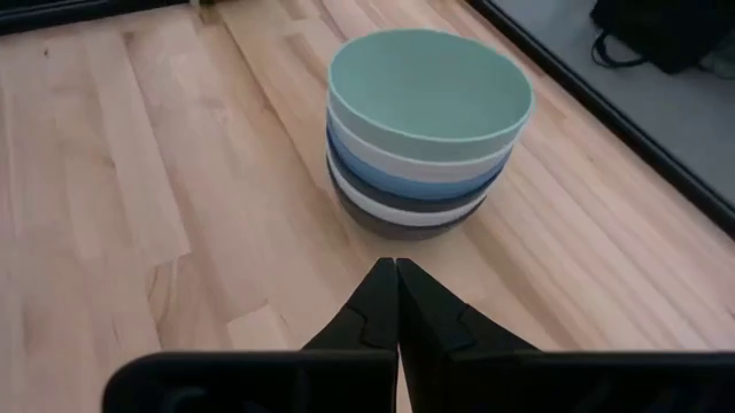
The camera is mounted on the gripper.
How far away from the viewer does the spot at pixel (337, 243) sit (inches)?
14.5in
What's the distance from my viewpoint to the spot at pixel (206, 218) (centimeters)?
36.9cm
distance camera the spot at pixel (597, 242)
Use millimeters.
397mm
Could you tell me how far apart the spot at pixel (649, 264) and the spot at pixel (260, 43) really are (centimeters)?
55.1cm
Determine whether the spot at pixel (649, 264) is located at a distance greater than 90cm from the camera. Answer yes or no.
No
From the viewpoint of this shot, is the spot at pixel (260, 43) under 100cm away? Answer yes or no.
Yes
